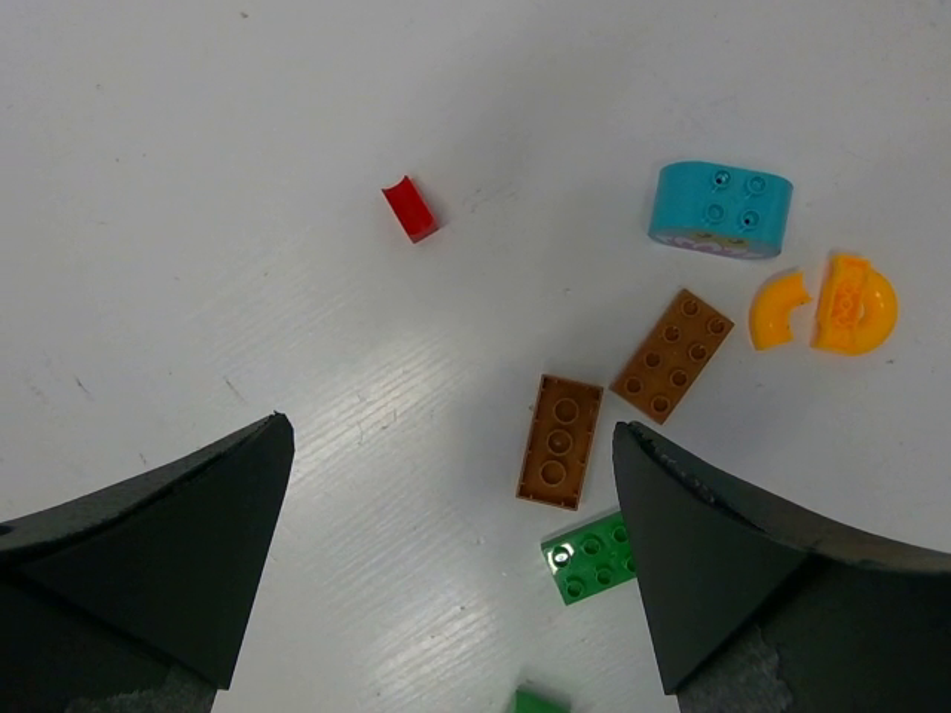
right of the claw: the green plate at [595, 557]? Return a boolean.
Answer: True
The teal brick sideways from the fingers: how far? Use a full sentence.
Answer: Lining my fingers up with the teal brick takes a sideways move of 11.7 centimetres to the right.
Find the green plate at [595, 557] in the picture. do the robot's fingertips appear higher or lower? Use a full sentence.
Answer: The robot's fingertips are higher in the picture.
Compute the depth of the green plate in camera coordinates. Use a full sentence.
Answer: The camera sees the green plate at a depth of 29.4 centimetres.
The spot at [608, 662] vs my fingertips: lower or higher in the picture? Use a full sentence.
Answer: In the picture, the spot at [608, 662] appears lower than the fingertips.
